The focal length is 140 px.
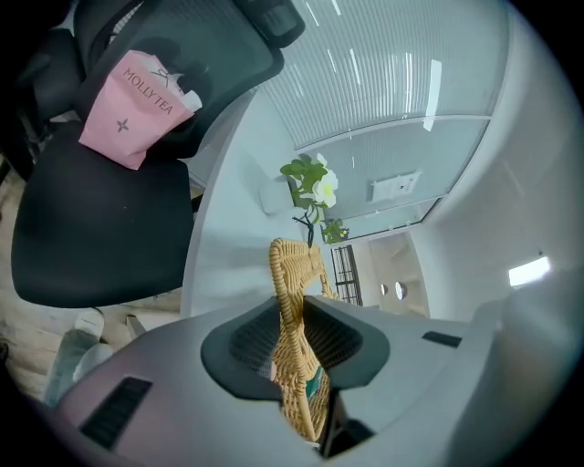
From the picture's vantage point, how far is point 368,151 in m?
0.797

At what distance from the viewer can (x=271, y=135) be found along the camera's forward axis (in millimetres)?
420

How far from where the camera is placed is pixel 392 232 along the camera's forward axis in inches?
85.97

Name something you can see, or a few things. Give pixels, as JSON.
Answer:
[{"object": "lid", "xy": [290, 293]}]

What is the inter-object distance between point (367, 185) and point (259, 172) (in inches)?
45.54

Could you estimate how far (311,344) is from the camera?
0.094m

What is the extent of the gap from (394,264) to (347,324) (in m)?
4.800

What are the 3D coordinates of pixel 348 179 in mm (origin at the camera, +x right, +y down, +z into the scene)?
(470, -425, 1044)

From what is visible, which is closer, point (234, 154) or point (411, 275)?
point (234, 154)

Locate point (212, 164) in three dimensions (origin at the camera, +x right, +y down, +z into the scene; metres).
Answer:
(-0.516, -0.435, 0.779)

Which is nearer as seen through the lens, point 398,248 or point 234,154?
point 234,154

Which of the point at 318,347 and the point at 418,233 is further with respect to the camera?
the point at 418,233

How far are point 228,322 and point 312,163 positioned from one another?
0.750 feet

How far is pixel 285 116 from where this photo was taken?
58.2 cm

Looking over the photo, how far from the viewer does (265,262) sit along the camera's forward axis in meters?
0.241

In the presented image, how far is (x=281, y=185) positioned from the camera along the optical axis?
0.240 meters

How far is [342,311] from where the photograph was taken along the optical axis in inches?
3.00

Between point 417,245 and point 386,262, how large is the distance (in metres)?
1.980
